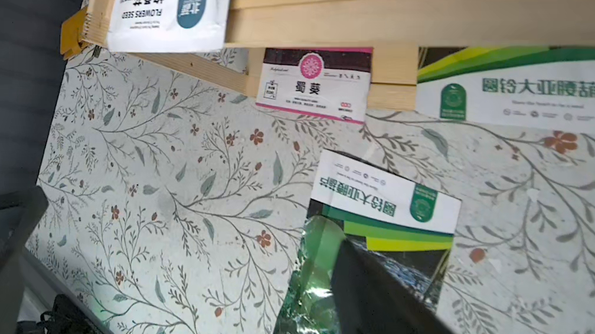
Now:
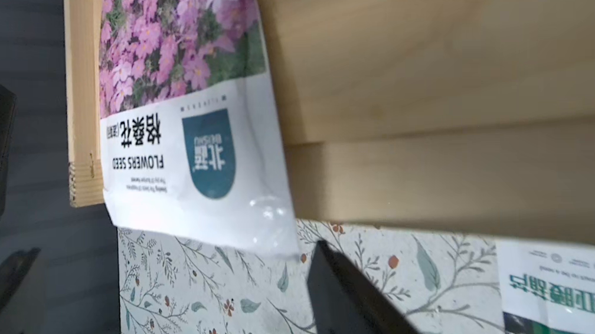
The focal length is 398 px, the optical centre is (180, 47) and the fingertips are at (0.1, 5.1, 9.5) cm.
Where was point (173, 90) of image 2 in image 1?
out of view
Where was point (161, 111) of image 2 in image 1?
out of view
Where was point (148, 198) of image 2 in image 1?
[145, 32]
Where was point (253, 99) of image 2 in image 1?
out of view
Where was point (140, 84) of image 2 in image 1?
out of view
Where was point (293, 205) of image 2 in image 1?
[224, 31]
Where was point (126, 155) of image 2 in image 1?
[135, 10]
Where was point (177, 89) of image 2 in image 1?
out of view
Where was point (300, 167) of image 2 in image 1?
[231, 19]
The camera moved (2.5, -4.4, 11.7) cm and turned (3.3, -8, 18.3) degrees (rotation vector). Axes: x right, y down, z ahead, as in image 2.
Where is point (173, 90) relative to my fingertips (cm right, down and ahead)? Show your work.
Same point in image 1: out of view, so can't triangulate
Depth by eye ≈ 13.5 cm
Right of the camera = (x − centre x) × depth / focal length = (173 − 180) × 13.5 / 398 = -0.2 cm
Down from the camera = (y − centre y) × depth / focal length = (90 − 47) × 13.5 / 398 = 1.5 cm
Offset = (right, down, depth) − fingertips = (-0.2, 1.5, 13.5) − (0.1, 5.1, 9.5) = (-0.3, -3.6, 4.0) cm
Between the fingers? no
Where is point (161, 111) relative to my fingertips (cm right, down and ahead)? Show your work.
Same point in image 1: out of view, so can't triangulate
Depth by eye ≈ 14.0 cm
Right of the camera ≈ -0.7 cm
Down from the camera ≈ 2.1 cm
Offset = (right, down, depth) − fingertips = (-0.7, 2.1, 14.0) − (0.1, 5.1, 9.5) = (-0.8, -3.0, 4.5) cm
Between the fingers? no
